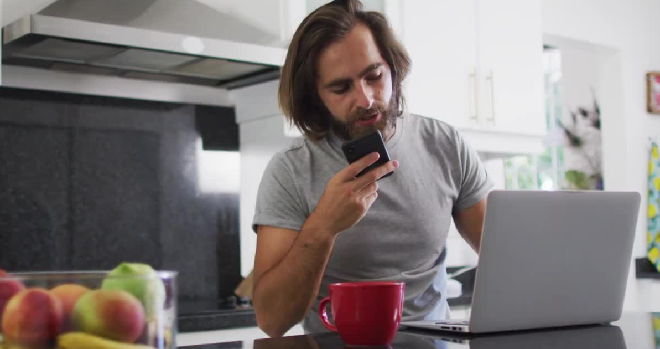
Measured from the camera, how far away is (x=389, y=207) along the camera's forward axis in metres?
1.54

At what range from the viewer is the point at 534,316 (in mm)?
1094

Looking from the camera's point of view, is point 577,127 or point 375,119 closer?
point 375,119

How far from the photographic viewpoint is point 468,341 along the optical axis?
1.01 meters

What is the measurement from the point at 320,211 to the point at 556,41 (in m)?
2.62

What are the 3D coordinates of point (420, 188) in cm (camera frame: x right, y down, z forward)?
(19, 3, 156)

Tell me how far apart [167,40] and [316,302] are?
0.85 metres

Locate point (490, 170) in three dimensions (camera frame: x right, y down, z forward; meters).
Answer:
(0.69, -0.02, 3.27)

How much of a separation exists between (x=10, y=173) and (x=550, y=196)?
1.60 meters

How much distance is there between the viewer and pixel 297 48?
63.9 inches

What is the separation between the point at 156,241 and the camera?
2367 millimetres

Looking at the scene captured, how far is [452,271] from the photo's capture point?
2.91 meters

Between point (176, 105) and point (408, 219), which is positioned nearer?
point (408, 219)

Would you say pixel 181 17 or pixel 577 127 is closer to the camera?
pixel 181 17

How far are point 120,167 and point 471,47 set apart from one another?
1.35 metres

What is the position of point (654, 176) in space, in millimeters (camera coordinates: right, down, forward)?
(1602, 12, 3755)

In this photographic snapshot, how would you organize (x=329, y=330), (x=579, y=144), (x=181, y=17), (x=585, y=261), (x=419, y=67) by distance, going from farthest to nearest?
(x=579, y=144) > (x=419, y=67) > (x=181, y=17) > (x=329, y=330) > (x=585, y=261)

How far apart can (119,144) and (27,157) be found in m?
0.27

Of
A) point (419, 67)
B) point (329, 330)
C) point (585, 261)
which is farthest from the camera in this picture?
point (419, 67)

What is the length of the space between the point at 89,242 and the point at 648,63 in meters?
2.98

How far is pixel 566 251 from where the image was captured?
109 cm

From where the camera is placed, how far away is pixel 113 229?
7.48 ft

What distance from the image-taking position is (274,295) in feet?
4.54
